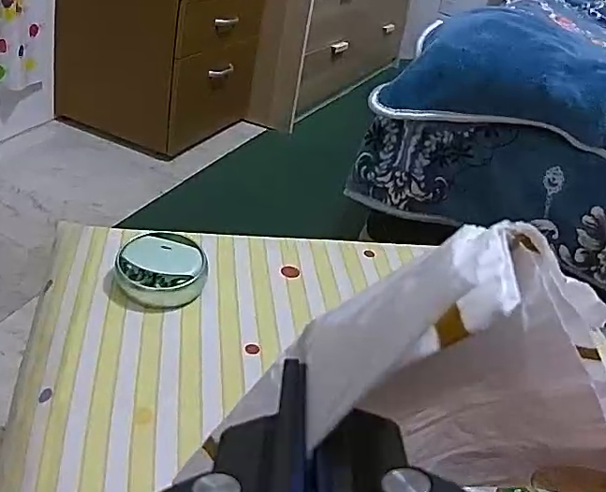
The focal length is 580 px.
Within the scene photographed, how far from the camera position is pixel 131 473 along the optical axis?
286mm

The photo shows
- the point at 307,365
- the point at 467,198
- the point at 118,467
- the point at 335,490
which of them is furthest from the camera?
the point at 467,198

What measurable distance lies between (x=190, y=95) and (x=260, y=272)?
3.645 feet

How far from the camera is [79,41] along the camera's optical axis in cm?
143.5

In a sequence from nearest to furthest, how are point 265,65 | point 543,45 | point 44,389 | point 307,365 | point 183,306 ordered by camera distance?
point 307,365
point 44,389
point 183,306
point 543,45
point 265,65

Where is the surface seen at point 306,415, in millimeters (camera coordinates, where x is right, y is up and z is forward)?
(1, -31, 102)

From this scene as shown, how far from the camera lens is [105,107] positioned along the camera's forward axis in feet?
4.913

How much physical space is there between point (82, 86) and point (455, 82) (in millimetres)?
1240

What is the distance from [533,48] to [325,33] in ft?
4.066

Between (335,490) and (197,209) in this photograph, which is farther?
(197,209)

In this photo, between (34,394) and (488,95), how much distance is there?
0.509m

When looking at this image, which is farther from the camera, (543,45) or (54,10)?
(54,10)

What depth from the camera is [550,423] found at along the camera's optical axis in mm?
118

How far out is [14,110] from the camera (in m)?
1.425

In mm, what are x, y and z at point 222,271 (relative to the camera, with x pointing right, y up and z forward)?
(-63, -20, 452)

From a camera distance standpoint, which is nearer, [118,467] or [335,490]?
[335,490]

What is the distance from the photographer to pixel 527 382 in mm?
116

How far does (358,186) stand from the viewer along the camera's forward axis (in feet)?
2.391

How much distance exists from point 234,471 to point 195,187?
1.339 m

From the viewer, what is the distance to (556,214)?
64.0 cm

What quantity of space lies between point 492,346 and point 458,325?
17 millimetres

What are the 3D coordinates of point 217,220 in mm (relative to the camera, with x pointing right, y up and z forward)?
(-190, 57, 1278)

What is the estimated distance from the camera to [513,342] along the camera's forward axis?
0.372 ft
